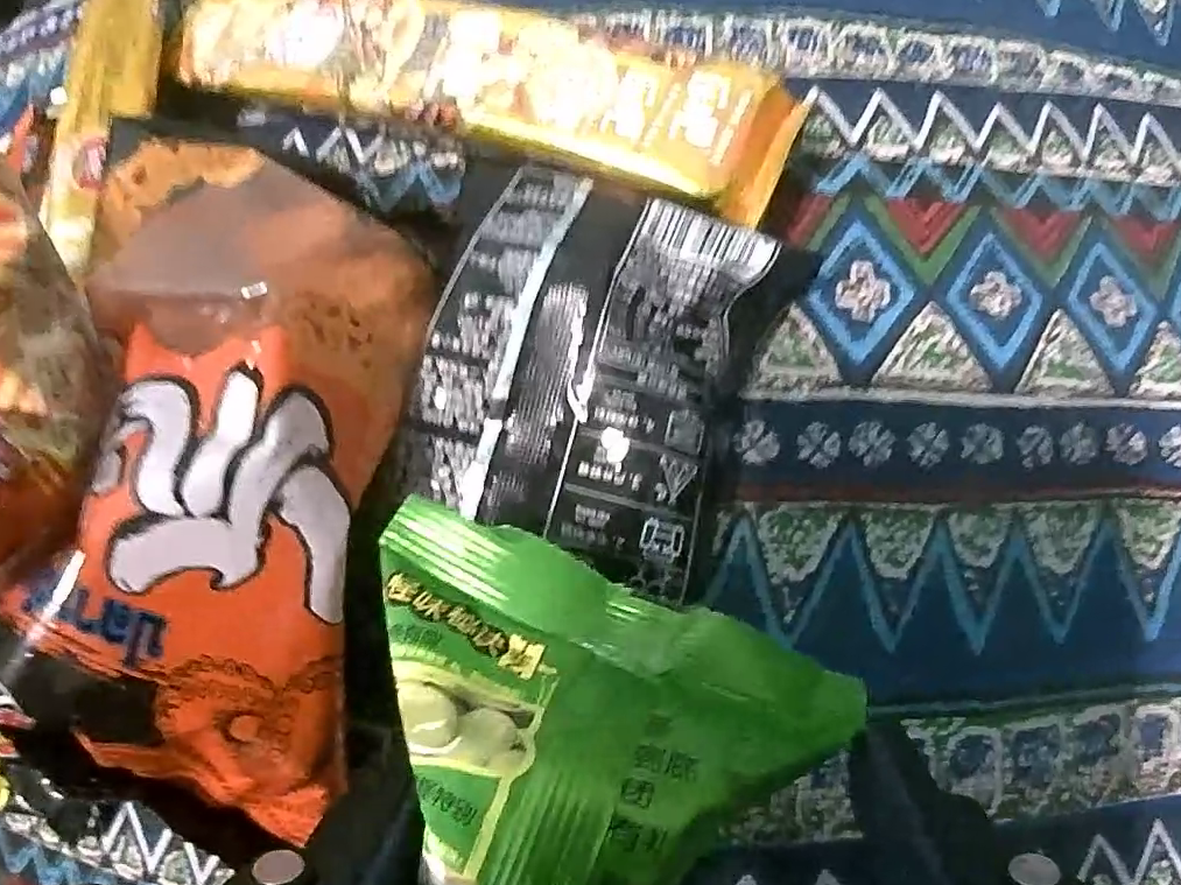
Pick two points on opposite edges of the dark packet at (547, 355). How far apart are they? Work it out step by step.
True size ~ 6.7 cm
Edges: (435, 313), (728, 423)
Apparent size = sqrt((728 - 435)**2 + (423 - 313)**2) = 313 px
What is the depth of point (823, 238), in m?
0.174
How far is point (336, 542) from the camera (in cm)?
11.5
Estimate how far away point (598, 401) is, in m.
0.138
